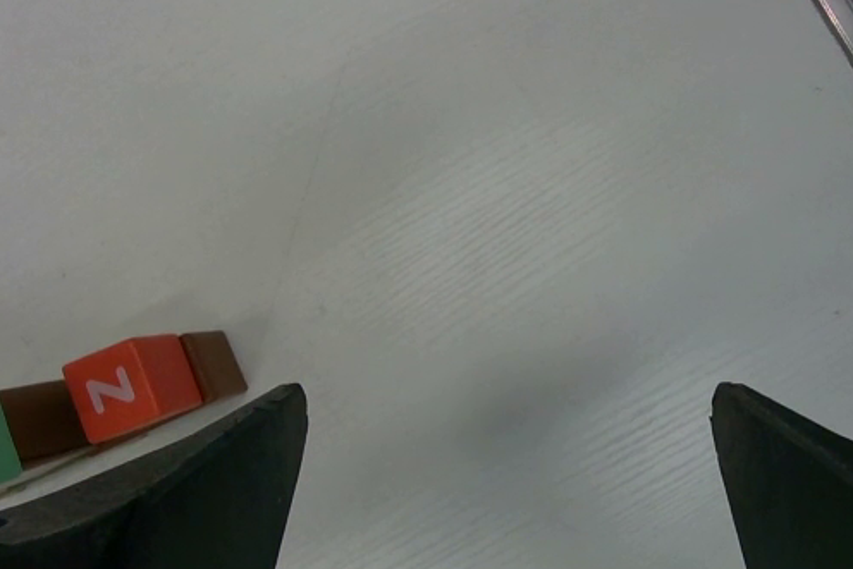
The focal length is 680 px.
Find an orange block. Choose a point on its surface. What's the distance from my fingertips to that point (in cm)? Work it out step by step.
Where the fingertips would meet: pixel (513, 384), depth ≈ 14.9 cm
Orange block: pixel (133, 385), depth ≈ 23.2 cm
Forward = object depth − fingertip depth = 23.2 − 14.9 = 8.3 cm
Right of the fingertips ≈ -13.2 cm
Down from the fingertips ≈ 1.1 cm
Total distance = √(forward² + right² + down²) = √(8.3² + (-13.2)² + 1.1²) = 15.6 cm
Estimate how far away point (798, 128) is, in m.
0.27
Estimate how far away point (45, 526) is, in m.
0.07
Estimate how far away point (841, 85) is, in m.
0.27
